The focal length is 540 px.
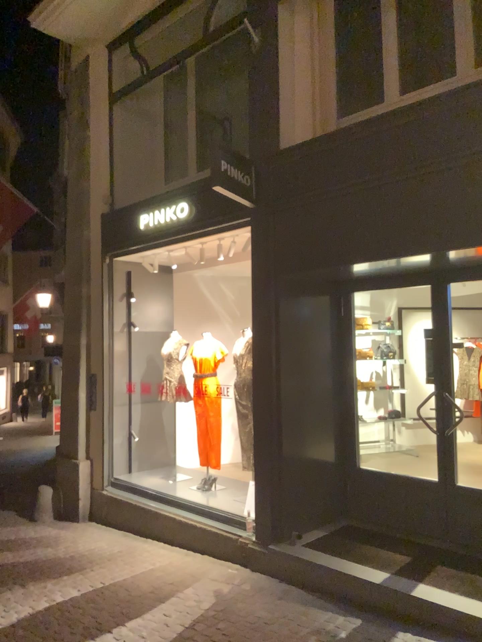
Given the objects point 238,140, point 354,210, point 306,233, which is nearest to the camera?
point 354,210

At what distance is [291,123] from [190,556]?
401cm

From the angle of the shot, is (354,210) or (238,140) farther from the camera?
(238,140)

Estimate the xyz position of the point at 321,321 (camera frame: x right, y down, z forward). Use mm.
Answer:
(741, 64, 4906)

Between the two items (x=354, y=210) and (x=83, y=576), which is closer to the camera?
(x=354, y=210)

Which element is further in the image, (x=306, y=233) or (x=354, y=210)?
(x=306, y=233)

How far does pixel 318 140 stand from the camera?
425cm

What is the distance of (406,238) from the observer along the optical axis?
12.2 ft

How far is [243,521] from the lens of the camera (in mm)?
4809

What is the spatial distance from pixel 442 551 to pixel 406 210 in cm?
264

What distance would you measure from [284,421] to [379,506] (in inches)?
48.7

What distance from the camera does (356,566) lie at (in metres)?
3.90

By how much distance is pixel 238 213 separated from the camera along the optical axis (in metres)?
4.78

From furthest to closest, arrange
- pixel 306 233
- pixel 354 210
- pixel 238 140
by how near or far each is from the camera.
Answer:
pixel 238 140, pixel 306 233, pixel 354 210

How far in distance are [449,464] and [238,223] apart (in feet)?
8.88

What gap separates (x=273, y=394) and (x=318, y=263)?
3.76 ft

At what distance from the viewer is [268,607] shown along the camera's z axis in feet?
12.3

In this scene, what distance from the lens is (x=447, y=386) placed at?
4.49 m

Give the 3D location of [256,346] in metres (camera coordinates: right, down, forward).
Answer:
(0.14, 0.27, 4.57)

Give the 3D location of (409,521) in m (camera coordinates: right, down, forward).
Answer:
(1.44, 1.77, 4.59)

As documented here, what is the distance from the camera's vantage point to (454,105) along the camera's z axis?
3.51 metres

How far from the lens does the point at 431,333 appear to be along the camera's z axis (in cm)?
450

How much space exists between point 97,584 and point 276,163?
3774mm
